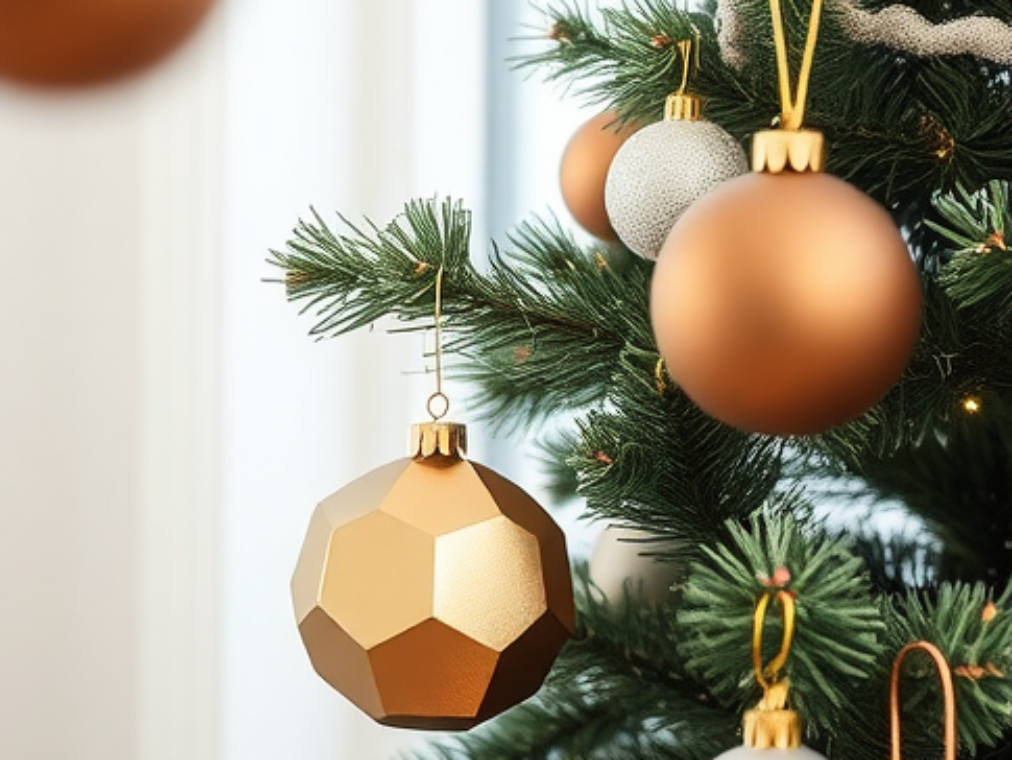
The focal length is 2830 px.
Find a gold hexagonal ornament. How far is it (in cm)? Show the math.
Position in the image: (432, 589)
Edges: (422, 424), (441, 729)
Size in the image = √((441 - 422)² + (729 - 424)²) = 306 px
True size ≈ 8.5 cm
Distance = focal length × true size / size in the image = 2830 × 8.5 / 306 = 78.6 cm
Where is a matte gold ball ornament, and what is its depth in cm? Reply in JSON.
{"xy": [787, 276], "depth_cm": 65.4}
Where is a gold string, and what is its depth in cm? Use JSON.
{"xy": [779, 30], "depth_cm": 69.9}
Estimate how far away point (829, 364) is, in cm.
65.7
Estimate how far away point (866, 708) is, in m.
0.752
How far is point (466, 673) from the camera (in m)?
0.774
